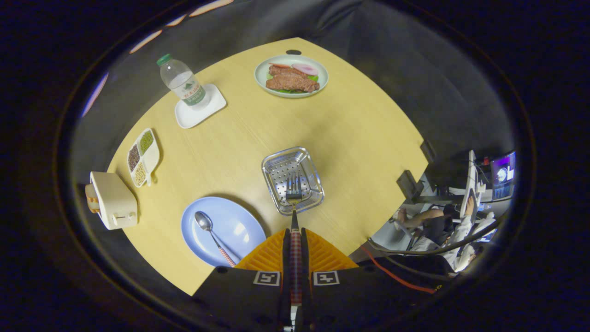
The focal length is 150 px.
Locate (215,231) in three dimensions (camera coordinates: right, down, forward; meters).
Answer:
(-0.185, 0.151, 0.278)

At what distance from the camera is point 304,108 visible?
34.7cm

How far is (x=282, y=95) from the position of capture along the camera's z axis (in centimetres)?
31.9

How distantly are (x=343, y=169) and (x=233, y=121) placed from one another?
289 mm

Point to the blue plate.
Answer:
[239, 226]

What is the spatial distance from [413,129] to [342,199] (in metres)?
0.372

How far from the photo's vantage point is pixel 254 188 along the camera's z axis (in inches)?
12.13

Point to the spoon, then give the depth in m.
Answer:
(205, 222), 0.269 m

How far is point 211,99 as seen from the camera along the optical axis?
1.008ft

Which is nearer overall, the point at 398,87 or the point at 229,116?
the point at 229,116

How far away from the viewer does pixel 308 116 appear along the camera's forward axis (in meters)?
0.345

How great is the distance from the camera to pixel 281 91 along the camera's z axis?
32.5cm

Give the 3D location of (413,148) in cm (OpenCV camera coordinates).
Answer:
(35.7, -8.6, 36.3)

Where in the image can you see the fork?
(293, 188)

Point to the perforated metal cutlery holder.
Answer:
(313, 182)

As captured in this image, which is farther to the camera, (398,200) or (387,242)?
(387,242)

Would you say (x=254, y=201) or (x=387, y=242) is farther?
(x=387, y=242)

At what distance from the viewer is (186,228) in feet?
0.831

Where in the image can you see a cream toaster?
[110,200]

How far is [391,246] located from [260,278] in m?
1.629

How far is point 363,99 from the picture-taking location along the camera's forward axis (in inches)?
14.73

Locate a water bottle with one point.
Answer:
(182, 83)

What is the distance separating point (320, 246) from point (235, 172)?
0.857 feet
